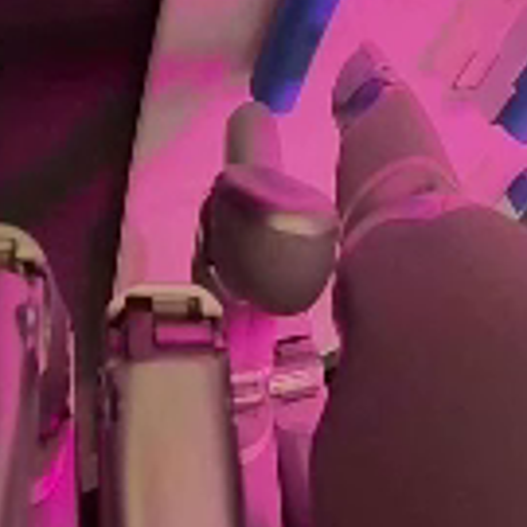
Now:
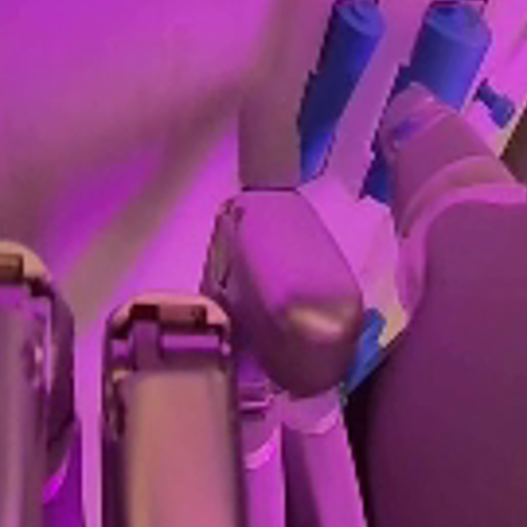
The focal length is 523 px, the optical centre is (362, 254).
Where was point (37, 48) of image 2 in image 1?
out of view
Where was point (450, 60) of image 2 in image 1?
out of view
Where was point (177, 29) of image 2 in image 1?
out of view
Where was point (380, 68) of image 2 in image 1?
out of view
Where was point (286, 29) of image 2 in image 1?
out of view
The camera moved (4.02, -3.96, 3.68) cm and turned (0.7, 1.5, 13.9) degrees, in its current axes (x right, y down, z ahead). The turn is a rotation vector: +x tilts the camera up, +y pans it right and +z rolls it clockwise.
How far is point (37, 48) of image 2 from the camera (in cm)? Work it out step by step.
In image 1: out of view, so can't triangulate
Estimated depth ≈ 8.3 cm
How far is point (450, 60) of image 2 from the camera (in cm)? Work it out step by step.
In image 1: out of view, so can't triangulate
Estimated depth ≈ 15.4 cm
